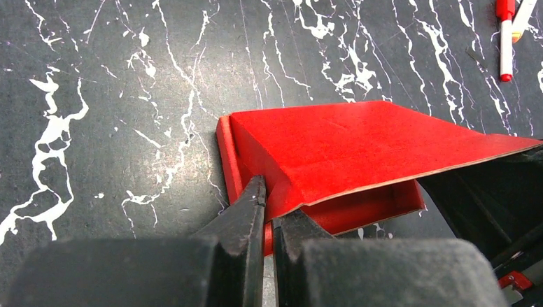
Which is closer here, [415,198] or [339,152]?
[339,152]

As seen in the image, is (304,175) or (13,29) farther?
(13,29)

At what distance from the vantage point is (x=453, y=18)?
1.001 feet

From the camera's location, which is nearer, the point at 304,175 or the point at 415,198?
the point at 304,175

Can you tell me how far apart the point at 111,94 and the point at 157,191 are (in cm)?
6.5

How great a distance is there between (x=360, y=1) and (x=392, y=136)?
0.171 meters

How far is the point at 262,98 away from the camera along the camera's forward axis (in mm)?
214

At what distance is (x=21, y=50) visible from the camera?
0.555 ft

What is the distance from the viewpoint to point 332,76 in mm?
238

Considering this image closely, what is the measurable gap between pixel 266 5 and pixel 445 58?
0.601ft

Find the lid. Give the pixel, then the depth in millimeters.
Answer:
[346, 145], 140 millimeters

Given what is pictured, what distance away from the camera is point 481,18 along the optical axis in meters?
0.321

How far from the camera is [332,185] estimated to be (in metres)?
0.104

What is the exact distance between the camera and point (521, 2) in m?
0.351

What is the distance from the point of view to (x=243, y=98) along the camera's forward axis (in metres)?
0.209

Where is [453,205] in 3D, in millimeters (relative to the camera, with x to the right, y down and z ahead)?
(103, 29, 170)

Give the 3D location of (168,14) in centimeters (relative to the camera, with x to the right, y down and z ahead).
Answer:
(-7.0, -9.4, 20.3)

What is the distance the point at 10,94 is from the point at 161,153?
85 millimetres
